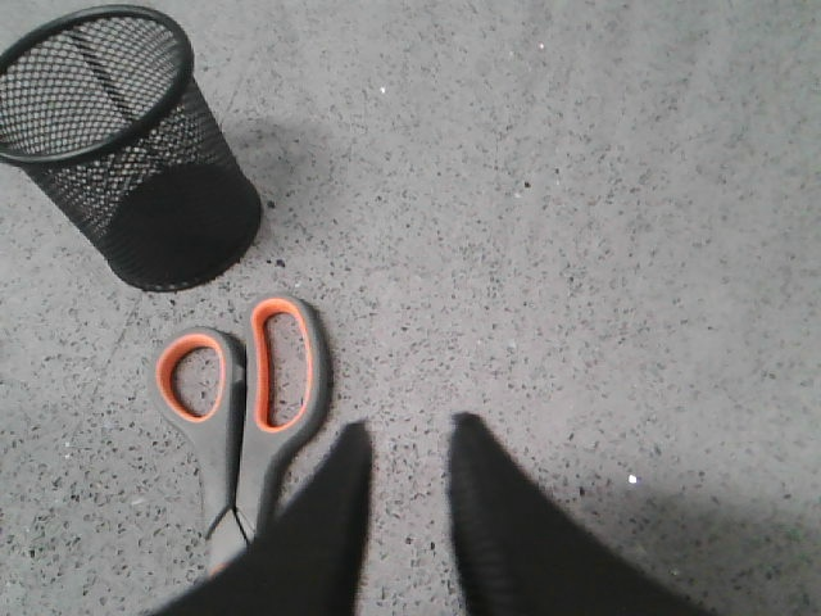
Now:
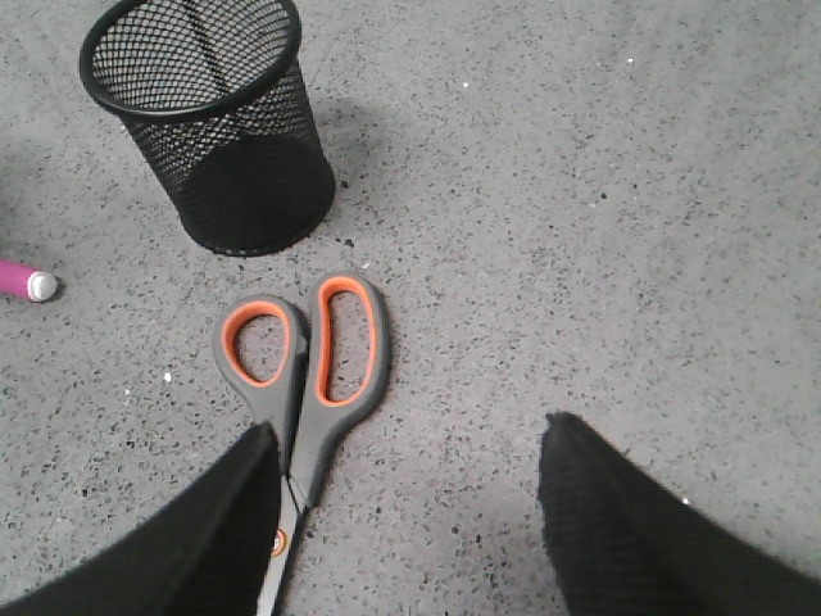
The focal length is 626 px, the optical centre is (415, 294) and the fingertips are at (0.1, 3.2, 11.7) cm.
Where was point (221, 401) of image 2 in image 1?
[163, 441]
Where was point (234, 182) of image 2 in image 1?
[151, 217]
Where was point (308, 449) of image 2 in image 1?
[252, 479]
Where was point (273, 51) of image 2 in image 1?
[173, 80]
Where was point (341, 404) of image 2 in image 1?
[283, 429]
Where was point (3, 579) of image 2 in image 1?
out of view
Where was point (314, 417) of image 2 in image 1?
[257, 446]
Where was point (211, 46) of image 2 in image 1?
[112, 83]
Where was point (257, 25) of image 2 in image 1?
[154, 55]
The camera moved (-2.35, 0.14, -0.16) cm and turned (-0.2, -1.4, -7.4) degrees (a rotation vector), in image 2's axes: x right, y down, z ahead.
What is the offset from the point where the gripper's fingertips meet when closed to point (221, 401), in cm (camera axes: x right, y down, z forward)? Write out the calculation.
In image 1: (163, 441)
Lens distortion: small
Corrected for the turn = (163, 441) rotated by (0.2, 1.4, 7.4) degrees = (164, 405)
Shift in x = 164 − 221 = -57 px
Pixels from centre = 164 − 415 = -251 px
Depth = (focal length × move right − pixels from centre × move ahead) ÷ shift = (626 × (-2.35) − (-251) × (-0.16)) ÷ (-57) = (-1471.1 − 40.16) ÷ (-57) = -1511.26 ÷ (-57) = 26.5 cm
Right of the camera = (x − centre x) × depth ÷ focal length = (221 − 415) × 26.5 ÷ 626 = -8.2 cm
Down from the camera = (y − centre y) × depth ÷ focal length = (401 − 294) × 26.5 ÷ 626 = 4.5 cm
From the fingertips = (right, down, depth) − fingertips = (-8.2, 4.5, 26.5) − (0.1, 3.2, 11.7) = (-8.3, 1.3, 14.8) cm
If I closed now, would that point be between the fingertips? no
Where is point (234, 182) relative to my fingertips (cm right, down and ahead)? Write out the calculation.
In image 1: (151, 217)
Lens distortion: small
Corrected for the turn = (151, 217) rotated by (0.2, 1.4, 7.4) degrees = (181, 183)
Shift in x = 181 − 234 = -53 px
Pixels from centre = 181 − 415 = -234 px
Depth = (focal length × move right − pixels from centre × move ahead) ÷ shift = (626 × (-2.35) − (-234) × (-0.16)) ÷ (-53) = (-1471.1 − 37.44) ÷ (-53) = -1508.54 ÷ (-53) = 28.5 cm
Right of the camera = (x − centre x) × depth ÷ focal length = (234 − 415) × 28.5 ÷ 626 = -8.2 cm
Down from the camera = (y − centre y) × depth ÷ focal length = (182 − 294) × 28.5 ÷ 626 = -5.1 cm
From the fingertips = (right, down, depth) − fingertips = (-8.2, -5.1, 28.5) − (0.1, 3.2, 11.7) = (-8.3, -8.3, 16.8) cm
If I closed now, would that point be between the fingertips? no
